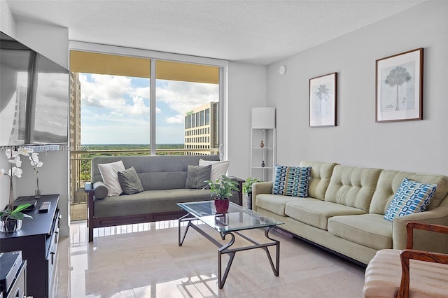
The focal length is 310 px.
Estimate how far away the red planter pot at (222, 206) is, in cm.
318.6
